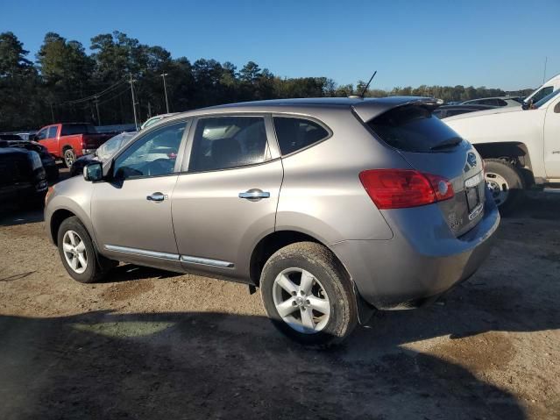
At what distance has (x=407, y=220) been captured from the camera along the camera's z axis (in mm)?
2704

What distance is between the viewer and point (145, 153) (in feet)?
13.7

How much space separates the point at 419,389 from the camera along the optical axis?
107 inches

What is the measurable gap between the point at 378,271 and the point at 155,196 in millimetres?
2070

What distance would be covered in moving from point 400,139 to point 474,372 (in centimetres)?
159

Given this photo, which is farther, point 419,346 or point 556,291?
point 556,291

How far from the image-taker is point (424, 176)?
2.79 meters

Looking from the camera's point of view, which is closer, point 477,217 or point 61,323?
point 477,217

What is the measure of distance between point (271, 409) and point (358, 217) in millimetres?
1267

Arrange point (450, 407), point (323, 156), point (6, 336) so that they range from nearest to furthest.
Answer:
point (450, 407) → point (323, 156) → point (6, 336)

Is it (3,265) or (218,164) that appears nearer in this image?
(218,164)

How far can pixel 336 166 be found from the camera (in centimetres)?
296

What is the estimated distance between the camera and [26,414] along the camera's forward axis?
2.66 m

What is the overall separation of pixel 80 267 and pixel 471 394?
3.97m

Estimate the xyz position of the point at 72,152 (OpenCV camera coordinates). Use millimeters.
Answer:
(-7999, -2228, 17087)

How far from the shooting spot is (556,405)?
2.50 meters

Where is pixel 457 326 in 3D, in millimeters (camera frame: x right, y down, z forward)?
(1386, 913, 3477)

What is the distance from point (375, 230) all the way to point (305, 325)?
94 centimetres

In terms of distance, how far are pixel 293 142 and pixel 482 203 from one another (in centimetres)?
156

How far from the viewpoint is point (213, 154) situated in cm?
363

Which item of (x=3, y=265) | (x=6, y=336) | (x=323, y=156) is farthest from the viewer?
(x=3, y=265)

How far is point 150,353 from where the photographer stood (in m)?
3.32

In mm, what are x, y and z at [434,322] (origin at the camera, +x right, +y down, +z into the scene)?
(1241, 903, 3573)
